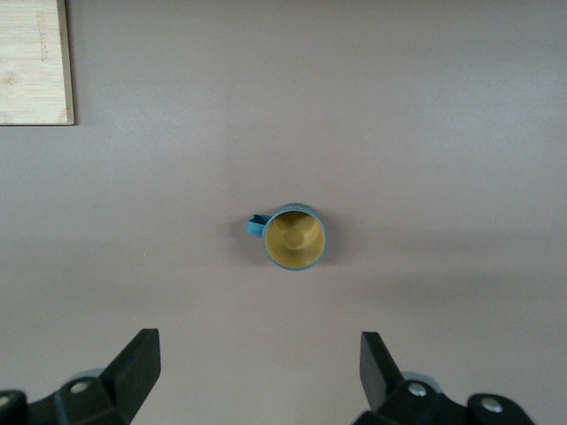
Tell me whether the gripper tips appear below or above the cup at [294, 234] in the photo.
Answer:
below
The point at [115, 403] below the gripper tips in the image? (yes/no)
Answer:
yes
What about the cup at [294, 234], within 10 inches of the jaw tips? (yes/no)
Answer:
no
